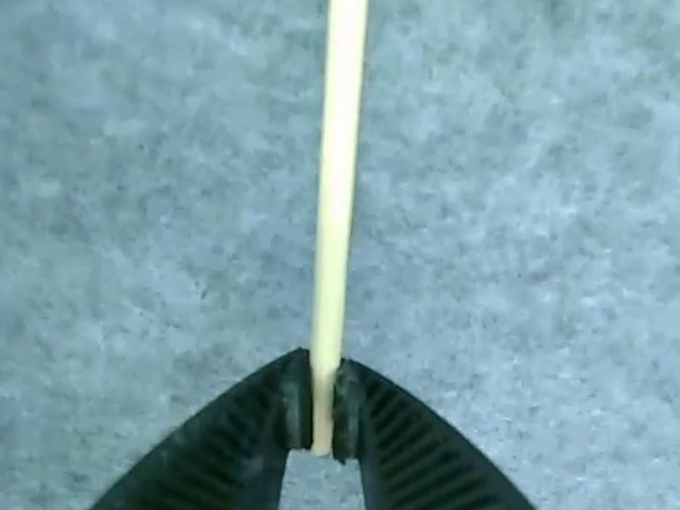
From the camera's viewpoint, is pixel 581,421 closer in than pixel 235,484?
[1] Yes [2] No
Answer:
2
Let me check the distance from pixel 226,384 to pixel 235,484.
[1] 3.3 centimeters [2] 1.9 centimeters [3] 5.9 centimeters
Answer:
3
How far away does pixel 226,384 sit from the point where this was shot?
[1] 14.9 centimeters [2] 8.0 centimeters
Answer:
1
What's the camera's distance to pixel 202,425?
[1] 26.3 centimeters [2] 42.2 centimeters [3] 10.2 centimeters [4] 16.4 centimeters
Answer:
3
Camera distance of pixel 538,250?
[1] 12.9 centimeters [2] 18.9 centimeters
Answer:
1
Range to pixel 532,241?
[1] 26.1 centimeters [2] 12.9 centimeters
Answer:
2
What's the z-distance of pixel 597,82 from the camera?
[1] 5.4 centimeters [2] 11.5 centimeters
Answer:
2
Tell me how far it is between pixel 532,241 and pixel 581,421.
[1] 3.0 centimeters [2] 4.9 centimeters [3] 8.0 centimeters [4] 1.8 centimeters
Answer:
2
